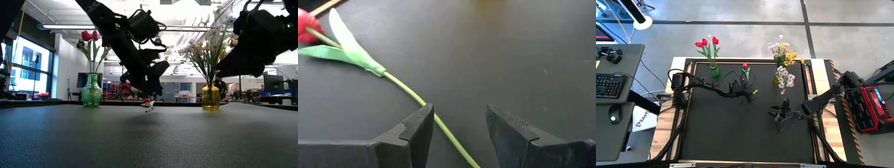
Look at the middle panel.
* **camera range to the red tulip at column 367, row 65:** 15.9 cm.
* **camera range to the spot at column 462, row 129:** 14.3 cm.
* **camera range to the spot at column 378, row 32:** 19.1 cm.
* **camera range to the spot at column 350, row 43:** 16.1 cm.
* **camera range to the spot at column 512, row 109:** 15.1 cm.
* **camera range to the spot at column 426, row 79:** 16.4 cm.
